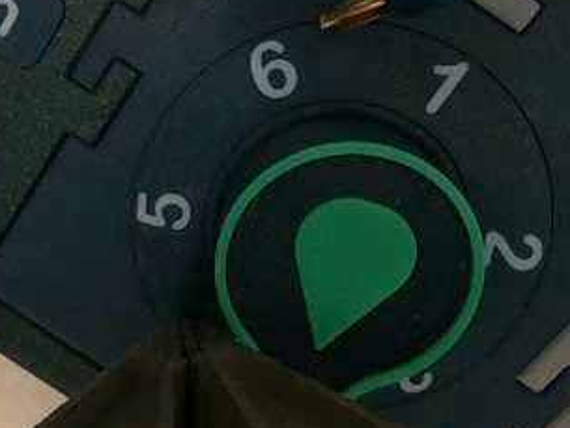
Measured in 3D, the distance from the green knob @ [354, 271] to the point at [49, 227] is 5.8 centimetres.
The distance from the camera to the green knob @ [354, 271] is 12.8 centimetres.
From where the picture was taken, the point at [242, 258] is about 12.8 centimetres away.
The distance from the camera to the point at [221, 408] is 10.7 centimetres.
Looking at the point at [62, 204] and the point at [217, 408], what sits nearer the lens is the point at [217, 408].
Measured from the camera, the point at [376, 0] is 12.6 centimetres away.
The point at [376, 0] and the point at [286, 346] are 5.6 centimetres apart.
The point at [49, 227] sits 14.6 centimetres from the camera.
